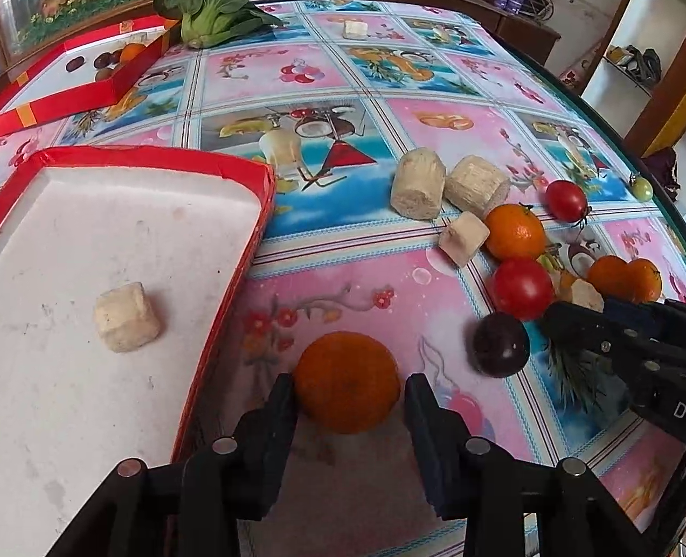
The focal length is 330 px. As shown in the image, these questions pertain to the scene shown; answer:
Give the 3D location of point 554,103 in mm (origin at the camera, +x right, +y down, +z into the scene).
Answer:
(276, -237, 330)

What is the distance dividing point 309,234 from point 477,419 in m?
0.118

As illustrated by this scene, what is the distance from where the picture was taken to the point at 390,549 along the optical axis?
3.64 inches

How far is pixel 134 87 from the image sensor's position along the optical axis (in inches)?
9.66

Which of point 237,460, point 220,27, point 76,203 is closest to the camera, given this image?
point 237,460

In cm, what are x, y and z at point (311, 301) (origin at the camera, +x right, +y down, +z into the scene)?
(-1.4, 1.0, 14.5)

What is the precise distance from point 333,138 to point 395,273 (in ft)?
0.358

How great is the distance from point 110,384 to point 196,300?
0.055 metres

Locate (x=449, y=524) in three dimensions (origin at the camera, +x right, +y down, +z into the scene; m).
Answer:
(0.041, 0.095, 0.099)

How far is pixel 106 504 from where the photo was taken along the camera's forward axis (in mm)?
47

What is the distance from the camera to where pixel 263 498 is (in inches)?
2.40

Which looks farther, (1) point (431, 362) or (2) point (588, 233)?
(2) point (588, 233)

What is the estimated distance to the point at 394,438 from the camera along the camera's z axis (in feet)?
0.387

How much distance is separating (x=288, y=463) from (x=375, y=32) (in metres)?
0.480

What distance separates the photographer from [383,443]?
0.381ft

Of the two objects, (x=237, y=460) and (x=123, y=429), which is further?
(x=123, y=429)

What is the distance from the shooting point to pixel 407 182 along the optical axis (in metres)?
0.161

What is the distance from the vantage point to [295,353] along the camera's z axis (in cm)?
13.2

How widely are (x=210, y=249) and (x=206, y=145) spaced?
0.299 ft

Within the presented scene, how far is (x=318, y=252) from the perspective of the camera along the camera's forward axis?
159 millimetres

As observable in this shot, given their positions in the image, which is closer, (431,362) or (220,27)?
(431,362)

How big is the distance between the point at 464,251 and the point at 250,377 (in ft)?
0.364

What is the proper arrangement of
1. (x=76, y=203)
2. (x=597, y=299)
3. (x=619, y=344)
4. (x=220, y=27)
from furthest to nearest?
(x=220, y=27), (x=76, y=203), (x=597, y=299), (x=619, y=344)
